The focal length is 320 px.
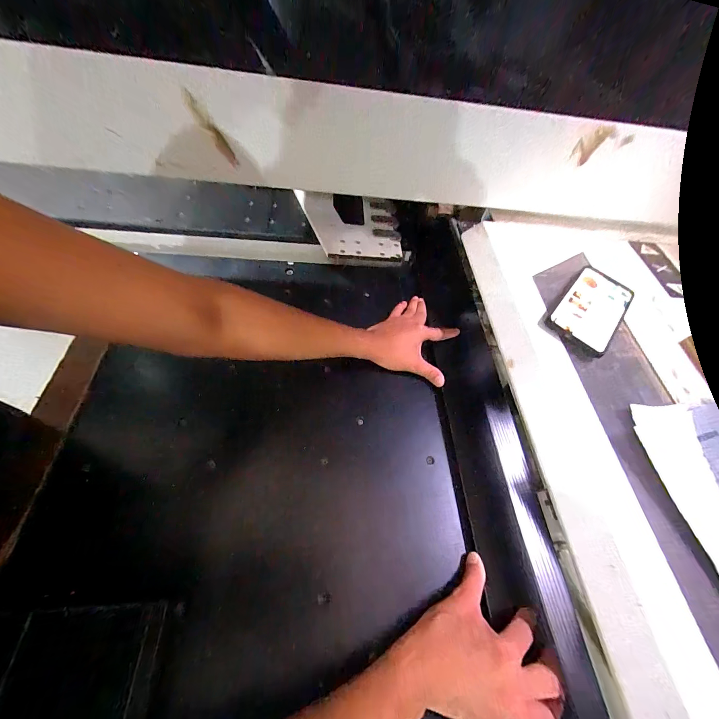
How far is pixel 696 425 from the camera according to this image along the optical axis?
1.263 feet

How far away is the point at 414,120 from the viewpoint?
43.6 cm

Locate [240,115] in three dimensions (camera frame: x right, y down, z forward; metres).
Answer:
(-0.149, -0.304, 0.397)

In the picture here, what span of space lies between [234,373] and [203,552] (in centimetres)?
23.6

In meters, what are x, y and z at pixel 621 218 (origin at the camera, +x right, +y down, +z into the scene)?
(0.510, -0.274, 0.619)

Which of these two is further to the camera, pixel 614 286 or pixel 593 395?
pixel 614 286

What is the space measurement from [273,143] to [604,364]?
1.727 feet

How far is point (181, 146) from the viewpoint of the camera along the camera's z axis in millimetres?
439

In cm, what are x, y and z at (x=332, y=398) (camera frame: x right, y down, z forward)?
(-4.2, 6.0, 49.1)

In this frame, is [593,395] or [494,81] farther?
[494,81]

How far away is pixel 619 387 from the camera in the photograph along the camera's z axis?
1.318ft

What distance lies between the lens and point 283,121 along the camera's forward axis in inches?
14.52

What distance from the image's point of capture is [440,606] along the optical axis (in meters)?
0.33

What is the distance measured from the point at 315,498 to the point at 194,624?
0.633 feet

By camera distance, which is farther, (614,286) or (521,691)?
(614,286)

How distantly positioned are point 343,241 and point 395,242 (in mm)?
111

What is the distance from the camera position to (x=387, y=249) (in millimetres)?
672

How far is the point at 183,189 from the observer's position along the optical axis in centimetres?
69.9

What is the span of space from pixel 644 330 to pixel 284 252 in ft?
2.16

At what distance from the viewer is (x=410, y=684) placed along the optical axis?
27.6 cm

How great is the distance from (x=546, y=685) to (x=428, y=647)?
10.9cm
